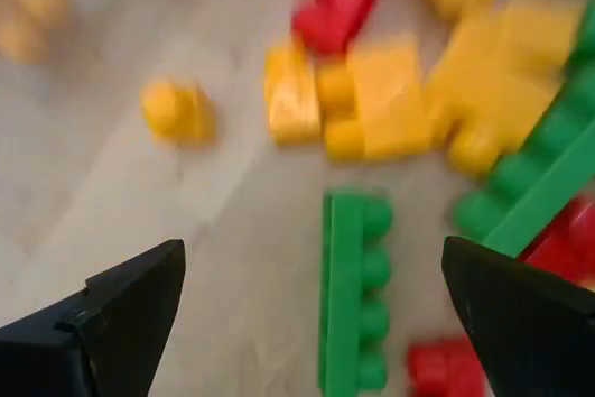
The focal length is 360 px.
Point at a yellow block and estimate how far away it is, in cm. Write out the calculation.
Position in the image: (290, 88)
Opposite edges: (284, 46), (297, 142)
Size in pixels = √((297 − 284)² + (142 − 46)²) = 97 px
Physical size ≈ 5.9 cm
Distance = focal length × physical size ÷ size in pixels = 360 × 5.9 ÷ 97 = 21.9 cm
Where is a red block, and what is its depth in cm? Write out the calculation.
Position in the image: (327, 20)
Opposite edges: (293, 24), (362, 24)
Size in pixels = 362 − 293 = 69 px
Physical size ≈ 4.2 cm
Distance = focal length × physical size ÷ size in pixels = 360 × 4.2 ÷ 69 = 21.9 cm
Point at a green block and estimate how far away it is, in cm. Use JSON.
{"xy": [504, 212], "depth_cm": 20.2}
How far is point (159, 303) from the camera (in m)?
0.09
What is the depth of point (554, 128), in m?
0.20
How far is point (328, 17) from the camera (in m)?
0.21
